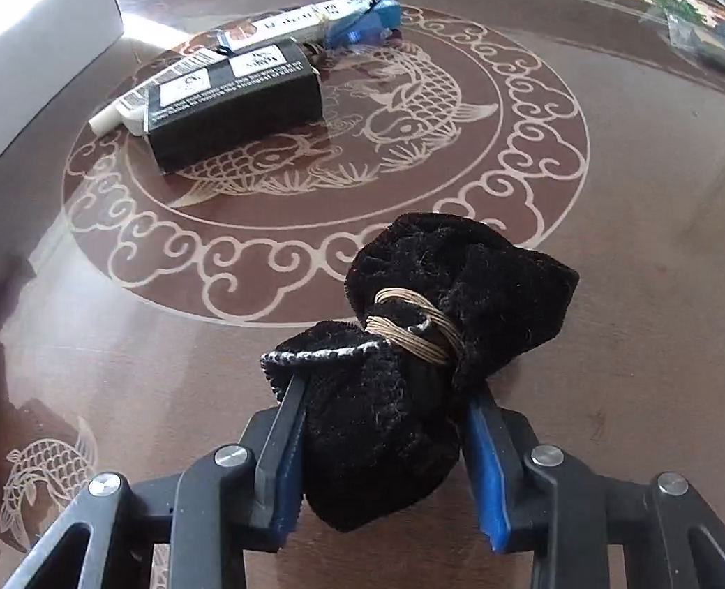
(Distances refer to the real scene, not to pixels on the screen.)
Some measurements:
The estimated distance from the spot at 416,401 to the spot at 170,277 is 13.8 centimeters.
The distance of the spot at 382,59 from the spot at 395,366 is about 24.8 centimeters.
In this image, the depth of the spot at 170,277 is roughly 18.6 centimeters.
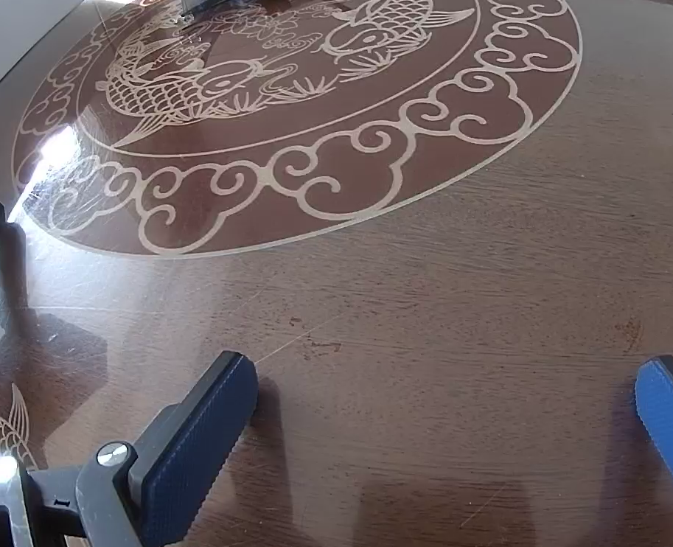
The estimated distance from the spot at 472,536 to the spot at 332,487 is 3.5 centimeters.
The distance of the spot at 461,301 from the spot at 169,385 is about 8.9 centimeters.
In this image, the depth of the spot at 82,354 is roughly 13.9 centimeters.
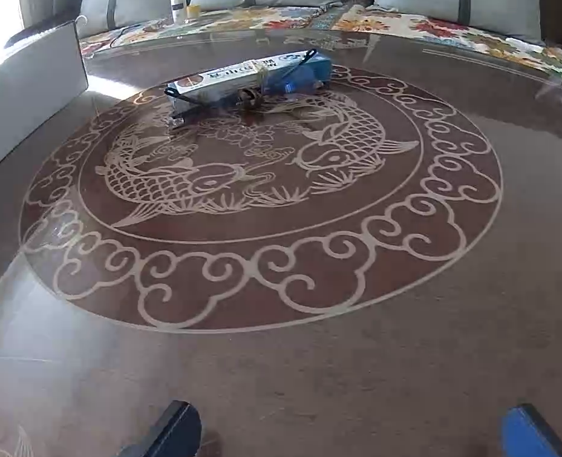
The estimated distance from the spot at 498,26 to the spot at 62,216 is 122.0 centimeters.
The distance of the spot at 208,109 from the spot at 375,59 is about 20.6 centimeters.
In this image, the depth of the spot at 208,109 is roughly 29.5 centimeters.
